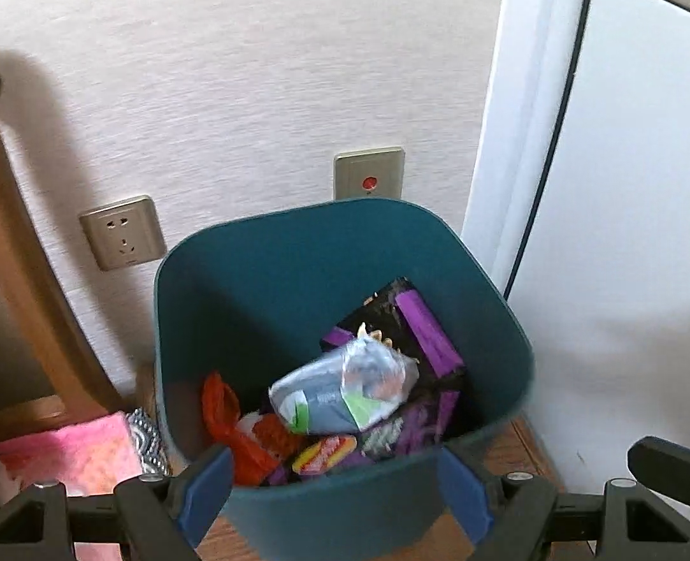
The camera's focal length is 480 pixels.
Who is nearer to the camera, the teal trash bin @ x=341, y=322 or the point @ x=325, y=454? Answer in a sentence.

Checking the teal trash bin @ x=341, y=322 against the point @ x=325, y=454, the one with less depth is the point @ x=325, y=454.

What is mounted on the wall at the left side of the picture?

An electrical outlet

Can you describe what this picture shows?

A gripper is positioned over a teal bin holding crumpled wrappers and packets, in the corner of a room beside a light textured wall and a white panel.

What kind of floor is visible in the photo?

A brown wooden-looking floor

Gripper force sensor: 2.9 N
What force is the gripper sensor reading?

2.9 N

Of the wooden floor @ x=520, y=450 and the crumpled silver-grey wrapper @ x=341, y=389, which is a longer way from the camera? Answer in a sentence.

Depth comparison of the wooden floor @ x=520, y=450 and the crumpled silver-grey wrapper @ x=341, y=389: the farther is the wooden floor.

